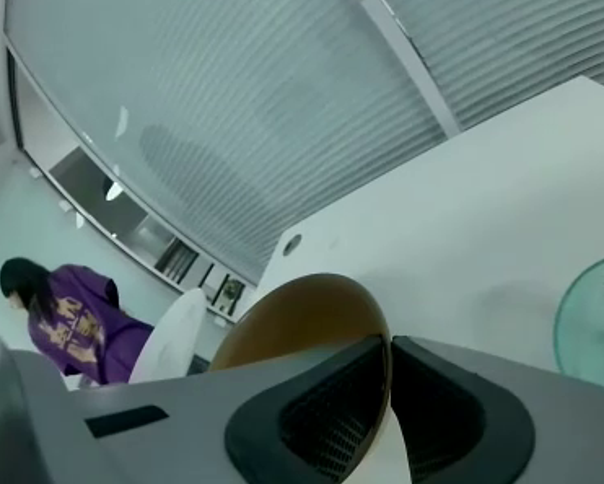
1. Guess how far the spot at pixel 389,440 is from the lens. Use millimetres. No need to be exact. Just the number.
191
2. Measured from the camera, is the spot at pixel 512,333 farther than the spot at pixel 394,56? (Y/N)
N
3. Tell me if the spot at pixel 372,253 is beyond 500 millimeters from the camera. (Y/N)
N
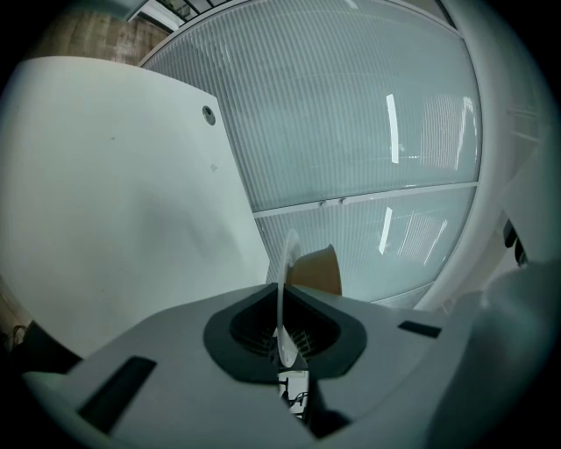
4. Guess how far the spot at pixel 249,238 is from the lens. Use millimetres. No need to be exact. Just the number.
537
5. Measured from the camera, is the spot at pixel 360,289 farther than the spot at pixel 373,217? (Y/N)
Y
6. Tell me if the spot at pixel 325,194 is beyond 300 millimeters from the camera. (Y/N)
Y
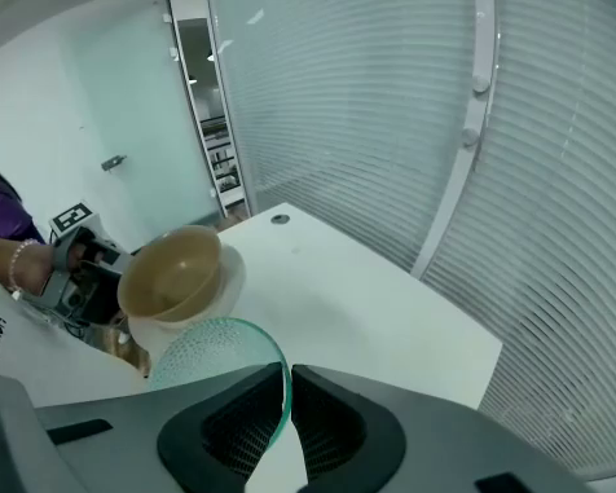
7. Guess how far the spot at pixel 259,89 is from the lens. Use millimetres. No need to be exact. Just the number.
702
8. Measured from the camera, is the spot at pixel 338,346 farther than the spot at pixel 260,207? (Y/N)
N
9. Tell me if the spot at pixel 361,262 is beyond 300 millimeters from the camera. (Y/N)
Y
